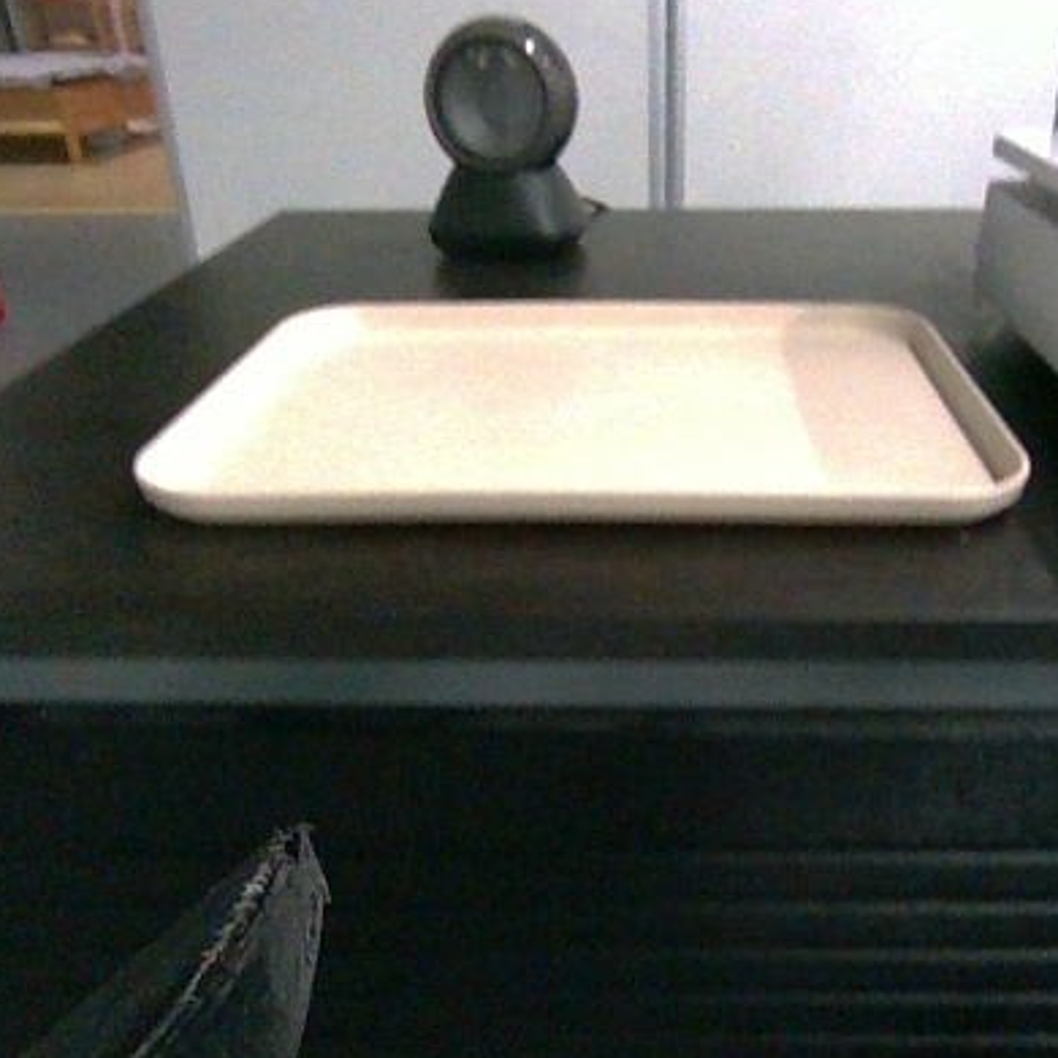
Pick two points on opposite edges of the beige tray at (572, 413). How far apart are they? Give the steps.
Real span ≈ 30.8 cm
Endpoints: (183, 413), (994, 413)
Span in pixels = 994 − 183 = 811 px
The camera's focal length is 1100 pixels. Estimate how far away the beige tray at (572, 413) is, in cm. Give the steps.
Distance from the camera = focal length × real span ÷ span in pixels = 1100 × 30.8 ÷ 811 = 41.8 cm
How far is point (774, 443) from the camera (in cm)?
41.7
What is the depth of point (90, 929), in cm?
36.4
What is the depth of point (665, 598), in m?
0.321
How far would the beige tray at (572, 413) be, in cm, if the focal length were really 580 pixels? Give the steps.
Distance from the camera = focal length × real span ÷ span in pixels = 580 × 30.8 ÷ 811 = 22.0 cm
